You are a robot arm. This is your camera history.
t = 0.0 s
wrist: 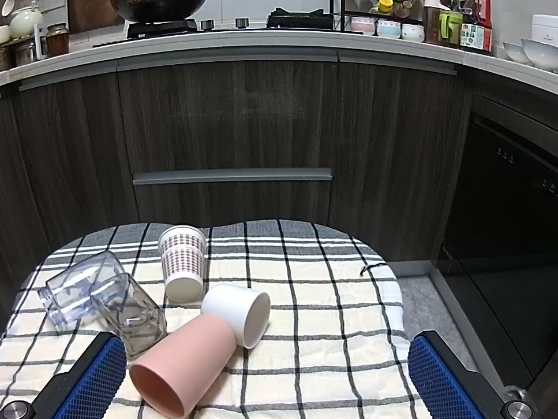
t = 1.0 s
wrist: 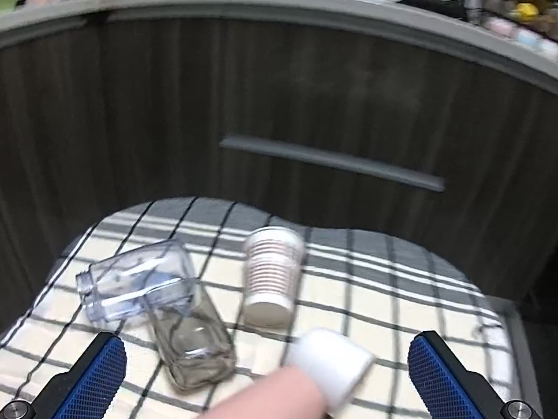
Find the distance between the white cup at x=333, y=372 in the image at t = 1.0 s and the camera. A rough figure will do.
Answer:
271 mm
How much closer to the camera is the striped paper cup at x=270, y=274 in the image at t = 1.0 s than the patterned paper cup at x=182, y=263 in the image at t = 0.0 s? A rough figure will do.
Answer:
101 mm
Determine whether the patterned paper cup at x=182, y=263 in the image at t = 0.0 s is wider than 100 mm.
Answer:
No
